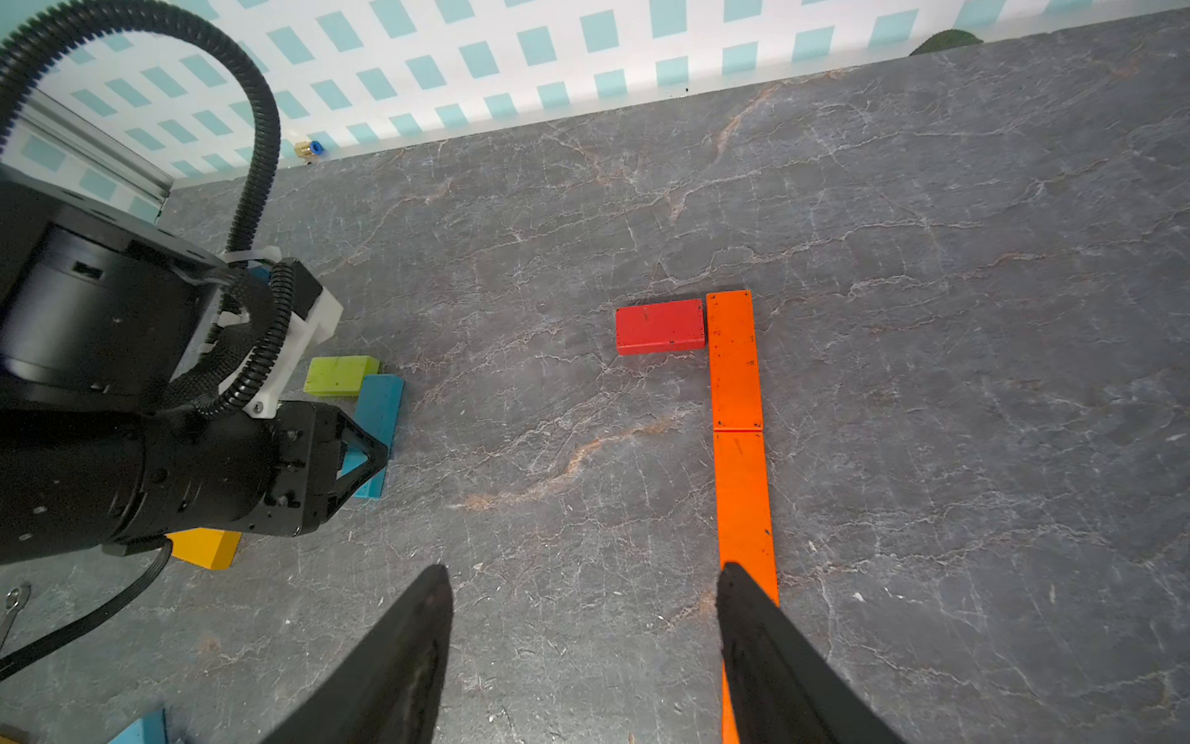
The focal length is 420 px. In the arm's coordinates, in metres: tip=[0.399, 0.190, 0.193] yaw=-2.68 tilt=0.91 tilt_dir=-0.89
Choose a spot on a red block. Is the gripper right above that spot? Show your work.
Red block: pixel (667, 327)
Going straight down, the gripper lands at: (664, 573)
Error right in the picture ~ 0.014 m
Error up in the picture ~ 0.145 m
Picture right, in the arm's axes = (cos(yaw), sin(yaw)) = (cos(-2.68), sin(-2.68)) = (-0.895, -0.445)
Picture up, in the arm's axes = (-sin(yaw), cos(yaw)) = (0.445, -0.895)
Move = error right * picture right + error up * picture up = 0.014 * (-0.895, -0.445) + 0.145 * (0.445, -0.895) = (0.052, -0.136) m
New position = tip + move = (0.399, 0.190) + (0.052, -0.136) = (0.451, 0.054) m
Length of the move = sqrt(0.052**2 + (-0.136)**2) = 0.146 m
Lined up (within 0.02 m)? 0.146 >= 0.02, so no
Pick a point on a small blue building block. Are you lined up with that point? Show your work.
Small blue building block: pixel (378, 404)
Going straight down, the gripper lands at: (664, 573)
Error right in the picture ~ -0.214 m
Error up in the picture ~ 0.110 m
Picture right, in the arm's axes = (cos(yaw), sin(yaw)) = (cos(-2.68), sin(-2.68)) = (-0.895, -0.445)
Picture up, in the arm's axes = (-sin(yaw), cos(yaw)) = (0.445, -0.895)
Move = error right * picture right + error up * picture up = -0.214 * (-0.895, -0.445) + 0.110 * (0.445, -0.895) = (0.240, -0.003) m
New position = tip + move = (0.399, 0.190) + (0.240, -0.003) = (0.639, 0.187) m
Length of the move = sqrt(0.240**2 + (-0.003)**2) = 0.240 m
Lined up (within 0.02 m)? 0.240 >= 0.02, so no
